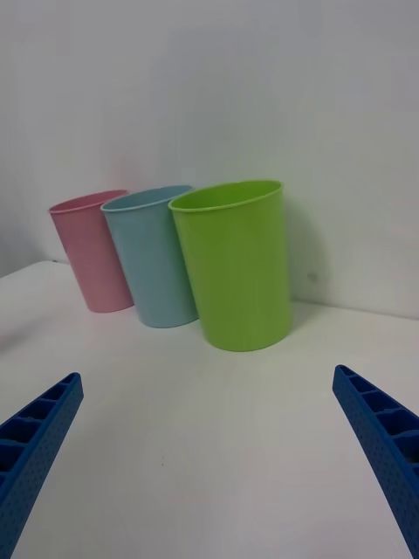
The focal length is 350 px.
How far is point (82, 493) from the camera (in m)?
0.352
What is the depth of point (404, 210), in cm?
45.3
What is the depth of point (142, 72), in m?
0.597
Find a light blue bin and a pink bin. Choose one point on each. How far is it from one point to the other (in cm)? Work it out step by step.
Light blue bin: at (144, 236), depth ≈ 54.0 cm
Pink bin: at (86, 238), depth ≈ 64.3 cm
Offset across the image ≈ 12.7 cm
Depth offset = 64.3 - 54.0 = 10.3 cm
Distance = sqrt(offset across the image^2 + depth offset^2) = sqrt(12.7^2 + 10.3^2) = 16.4 cm
